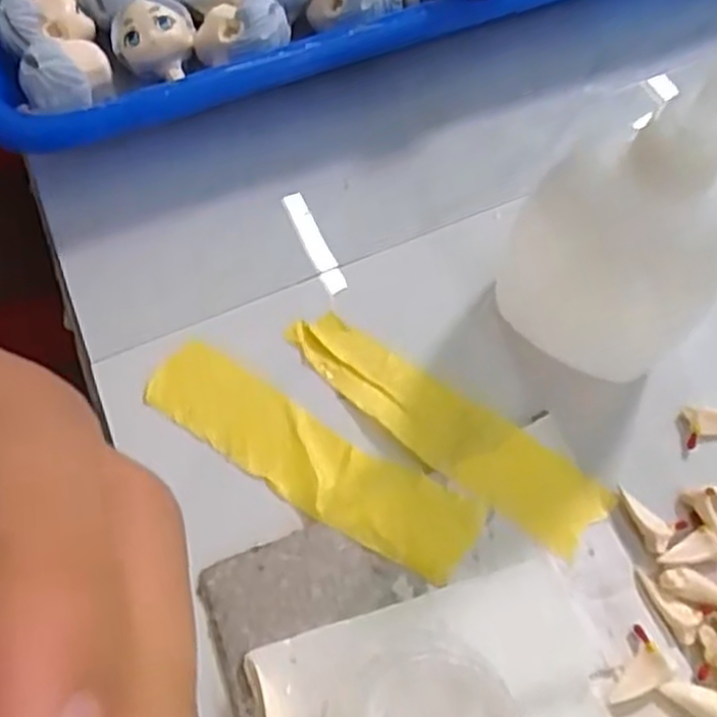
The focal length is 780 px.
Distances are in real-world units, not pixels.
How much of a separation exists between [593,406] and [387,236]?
71mm

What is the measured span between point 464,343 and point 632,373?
4.1 centimetres

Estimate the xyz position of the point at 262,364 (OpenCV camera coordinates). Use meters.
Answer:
(-0.025, 0.001, 0.203)

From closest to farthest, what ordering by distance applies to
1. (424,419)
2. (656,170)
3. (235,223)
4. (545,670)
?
(656,170) → (545,670) → (424,419) → (235,223)

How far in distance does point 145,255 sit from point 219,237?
0.069ft

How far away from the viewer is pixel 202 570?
0.596 feet

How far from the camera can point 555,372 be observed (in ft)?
0.658

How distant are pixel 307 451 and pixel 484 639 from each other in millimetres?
55

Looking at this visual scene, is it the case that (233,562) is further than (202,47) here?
No

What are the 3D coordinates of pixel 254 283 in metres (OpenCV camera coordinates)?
(-0.029, -0.021, 0.212)

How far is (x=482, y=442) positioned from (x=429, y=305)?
1.59 inches

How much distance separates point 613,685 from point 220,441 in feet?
0.323

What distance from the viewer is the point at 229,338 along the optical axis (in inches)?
8.08

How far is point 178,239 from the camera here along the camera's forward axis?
21.5cm

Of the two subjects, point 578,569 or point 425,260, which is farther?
point 425,260

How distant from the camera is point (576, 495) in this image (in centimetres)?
19.1

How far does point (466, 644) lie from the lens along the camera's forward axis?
17.1 cm

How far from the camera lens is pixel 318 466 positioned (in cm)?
19.1

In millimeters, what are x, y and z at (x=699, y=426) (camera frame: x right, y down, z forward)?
(81, 15, 199)

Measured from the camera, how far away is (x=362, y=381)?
202 mm

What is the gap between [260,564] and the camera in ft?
0.599

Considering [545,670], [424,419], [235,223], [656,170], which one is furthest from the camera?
[235,223]

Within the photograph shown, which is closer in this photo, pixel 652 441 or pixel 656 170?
pixel 656 170
